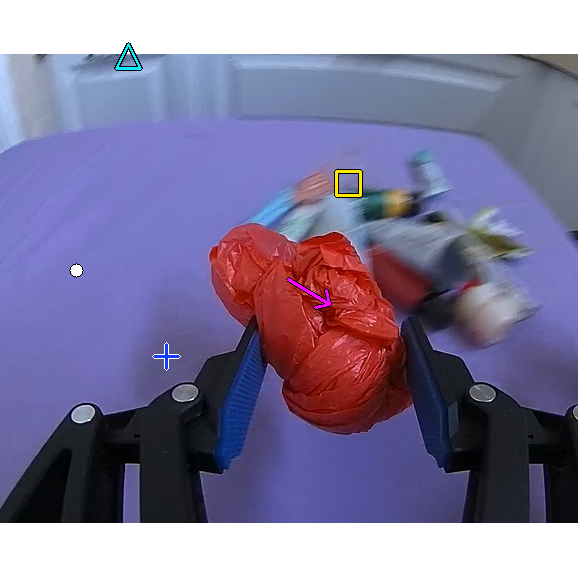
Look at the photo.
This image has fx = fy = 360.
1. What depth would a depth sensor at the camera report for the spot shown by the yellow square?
271 millimeters
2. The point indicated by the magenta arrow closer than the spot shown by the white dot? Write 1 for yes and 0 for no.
1
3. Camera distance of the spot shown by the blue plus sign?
191 millimeters
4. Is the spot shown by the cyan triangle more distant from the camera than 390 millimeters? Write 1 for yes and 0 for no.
1
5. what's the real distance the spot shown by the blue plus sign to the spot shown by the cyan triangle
711 millimeters
